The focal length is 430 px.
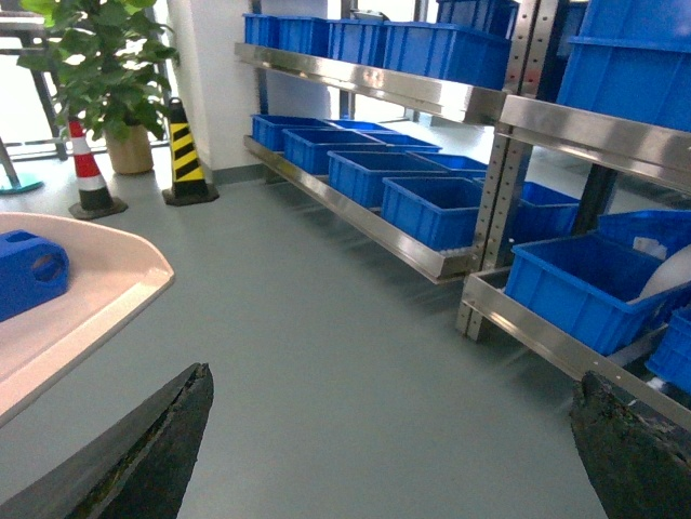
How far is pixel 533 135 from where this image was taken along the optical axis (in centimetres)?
112.2

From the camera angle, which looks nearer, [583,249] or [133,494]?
[133,494]

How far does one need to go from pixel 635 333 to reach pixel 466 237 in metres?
0.652

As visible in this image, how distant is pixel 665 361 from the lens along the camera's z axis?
3.433 feet

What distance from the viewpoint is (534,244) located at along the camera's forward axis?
51.87 inches

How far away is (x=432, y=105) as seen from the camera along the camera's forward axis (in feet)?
4.500

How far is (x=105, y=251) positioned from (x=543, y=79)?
122.9 centimetres

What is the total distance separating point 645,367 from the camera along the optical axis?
1.145 m

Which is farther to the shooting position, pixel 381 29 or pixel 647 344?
pixel 381 29

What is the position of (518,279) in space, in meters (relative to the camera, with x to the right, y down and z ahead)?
(0.516, 0.060, 1.283)

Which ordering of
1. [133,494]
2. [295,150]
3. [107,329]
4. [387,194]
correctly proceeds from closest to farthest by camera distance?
[133,494], [107,329], [387,194], [295,150]

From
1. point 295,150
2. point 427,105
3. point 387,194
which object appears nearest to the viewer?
point 427,105

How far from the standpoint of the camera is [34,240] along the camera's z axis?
0.316 meters

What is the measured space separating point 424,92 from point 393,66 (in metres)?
0.220

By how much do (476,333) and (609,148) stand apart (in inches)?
35.09

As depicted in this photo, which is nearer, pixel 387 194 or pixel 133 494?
pixel 133 494

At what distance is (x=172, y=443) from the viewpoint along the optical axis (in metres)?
0.081

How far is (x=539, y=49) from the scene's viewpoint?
45.99 inches

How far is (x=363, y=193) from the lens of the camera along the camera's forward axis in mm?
1888

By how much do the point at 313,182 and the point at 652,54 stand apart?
1.556m

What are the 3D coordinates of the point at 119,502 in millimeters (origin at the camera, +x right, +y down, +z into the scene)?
(-35, 38, 67)

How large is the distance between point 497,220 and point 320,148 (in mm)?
1098

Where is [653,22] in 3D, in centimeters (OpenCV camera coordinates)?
(62.5, -48.2, 87.5)
